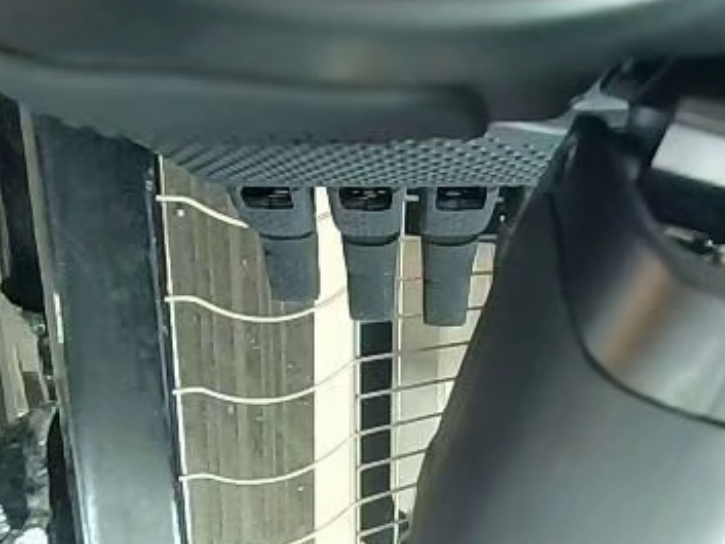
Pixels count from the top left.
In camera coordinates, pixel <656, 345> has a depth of 0.05m.
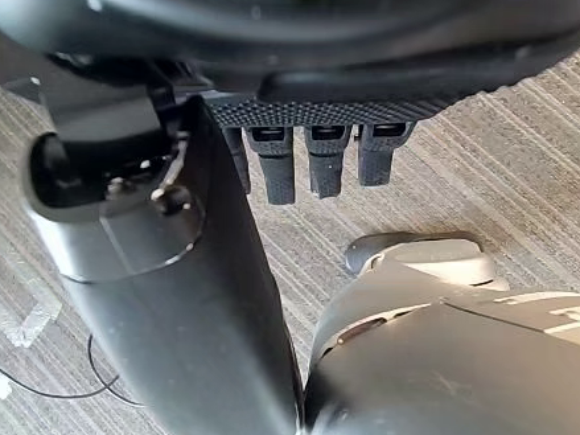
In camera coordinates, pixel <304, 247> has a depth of 0.64m.
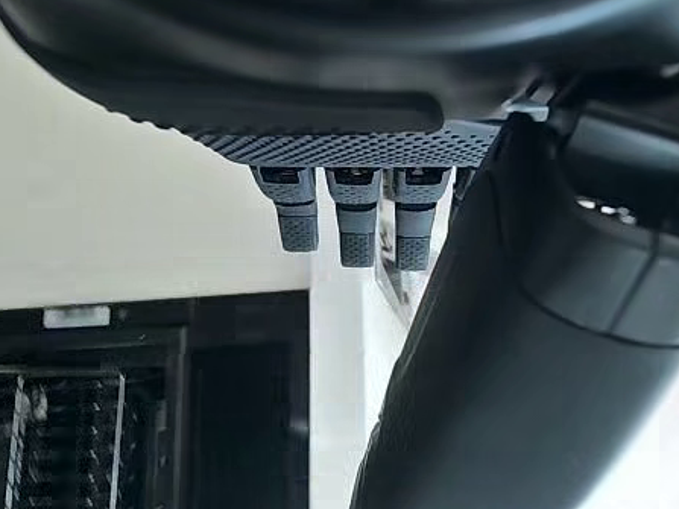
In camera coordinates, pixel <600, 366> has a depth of 0.06m.
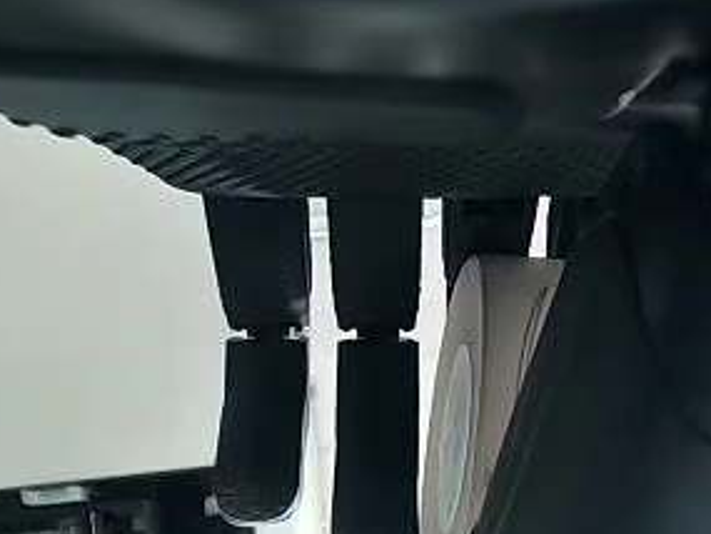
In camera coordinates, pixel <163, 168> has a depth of 0.10m.
